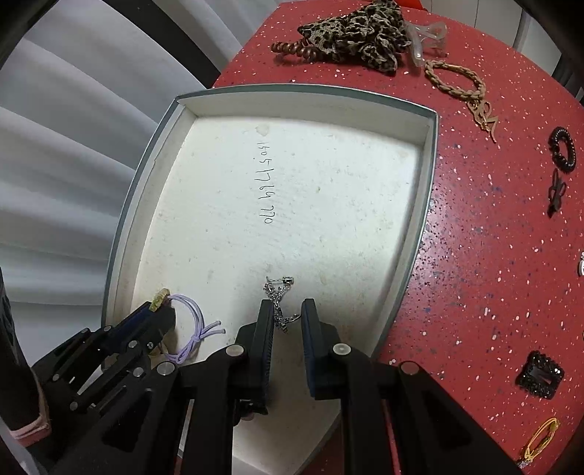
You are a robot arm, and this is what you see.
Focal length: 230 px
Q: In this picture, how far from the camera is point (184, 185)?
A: 7 in
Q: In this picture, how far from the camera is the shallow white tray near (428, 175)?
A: 4 in
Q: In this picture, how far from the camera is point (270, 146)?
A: 6 in
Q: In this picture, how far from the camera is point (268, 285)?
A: 5 in
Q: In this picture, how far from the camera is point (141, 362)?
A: 4 in
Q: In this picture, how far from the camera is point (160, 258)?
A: 7 in
